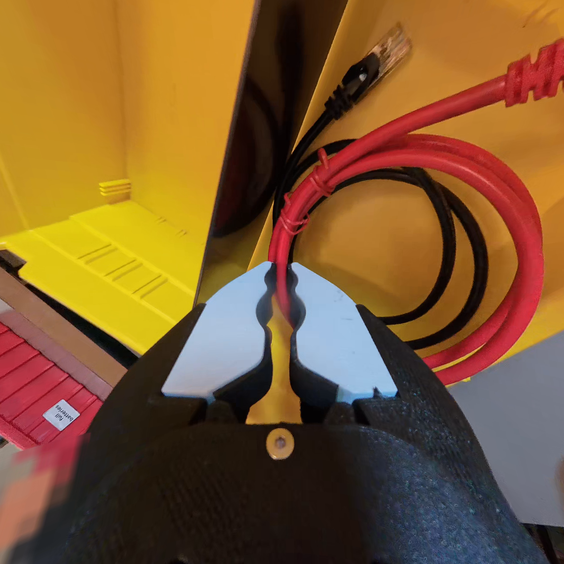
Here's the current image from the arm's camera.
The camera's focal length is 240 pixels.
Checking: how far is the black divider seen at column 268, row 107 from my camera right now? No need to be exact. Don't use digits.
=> Nine centimetres
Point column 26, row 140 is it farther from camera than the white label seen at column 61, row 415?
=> Nope
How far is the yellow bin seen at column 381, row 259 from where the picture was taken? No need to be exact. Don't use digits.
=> Sixteen centimetres
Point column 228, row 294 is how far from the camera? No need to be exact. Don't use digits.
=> Ten centimetres
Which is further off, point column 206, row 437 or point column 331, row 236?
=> Point column 331, row 236
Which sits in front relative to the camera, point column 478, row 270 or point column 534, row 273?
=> Point column 534, row 273
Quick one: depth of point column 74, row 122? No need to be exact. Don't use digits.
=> Fifteen centimetres
